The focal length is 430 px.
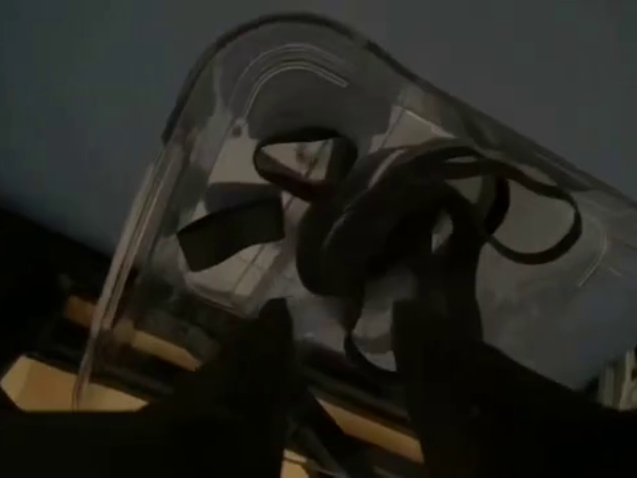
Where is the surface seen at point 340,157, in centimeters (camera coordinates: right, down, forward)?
(1.1, -4.0, 21.3)

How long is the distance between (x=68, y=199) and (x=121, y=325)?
7.7 cm

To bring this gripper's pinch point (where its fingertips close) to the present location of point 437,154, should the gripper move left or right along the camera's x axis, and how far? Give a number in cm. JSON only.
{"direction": "right", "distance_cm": 5.2}

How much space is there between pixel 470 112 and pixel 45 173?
0.218 metres

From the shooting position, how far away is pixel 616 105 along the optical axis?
0.720 ft

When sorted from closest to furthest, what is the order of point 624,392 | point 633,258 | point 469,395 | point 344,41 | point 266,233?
point 469,395
point 344,41
point 266,233
point 633,258
point 624,392

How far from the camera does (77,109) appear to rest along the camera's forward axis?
203mm

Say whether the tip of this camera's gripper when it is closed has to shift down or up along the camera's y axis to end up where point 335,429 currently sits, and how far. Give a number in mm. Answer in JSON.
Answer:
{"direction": "down", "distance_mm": 80}

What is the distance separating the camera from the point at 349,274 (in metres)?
0.221

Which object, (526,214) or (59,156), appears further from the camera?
(526,214)

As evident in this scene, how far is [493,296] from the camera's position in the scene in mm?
265

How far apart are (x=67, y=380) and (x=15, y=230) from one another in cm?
11.1

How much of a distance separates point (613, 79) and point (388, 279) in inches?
5.81

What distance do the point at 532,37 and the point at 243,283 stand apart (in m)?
0.193

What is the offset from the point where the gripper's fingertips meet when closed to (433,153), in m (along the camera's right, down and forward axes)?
(0.050, -0.062, 0.104)

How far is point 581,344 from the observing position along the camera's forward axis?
0.941 ft

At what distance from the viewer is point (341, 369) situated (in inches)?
10.80

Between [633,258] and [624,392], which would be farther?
[624,392]

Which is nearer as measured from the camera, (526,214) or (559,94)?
(559,94)

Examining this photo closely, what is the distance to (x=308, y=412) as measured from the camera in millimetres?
225

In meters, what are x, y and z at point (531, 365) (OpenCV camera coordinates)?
(0.143, 0.085, 0.291)

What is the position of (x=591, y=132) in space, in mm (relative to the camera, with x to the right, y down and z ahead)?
(140, -55, 224)

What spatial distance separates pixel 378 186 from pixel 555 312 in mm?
152

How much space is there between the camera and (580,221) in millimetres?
246

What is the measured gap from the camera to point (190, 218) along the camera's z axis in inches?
8.99

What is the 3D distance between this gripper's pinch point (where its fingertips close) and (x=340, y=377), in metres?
0.179

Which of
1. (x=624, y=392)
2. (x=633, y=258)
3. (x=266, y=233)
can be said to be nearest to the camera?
(x=266, y=233)
